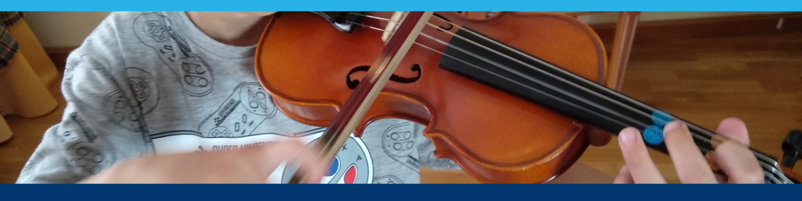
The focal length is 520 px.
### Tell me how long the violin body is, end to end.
Approximately 28.3 centimetres.

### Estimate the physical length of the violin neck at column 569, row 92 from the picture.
It's about 28.3 centimetres long.

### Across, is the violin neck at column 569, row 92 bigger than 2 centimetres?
Yep

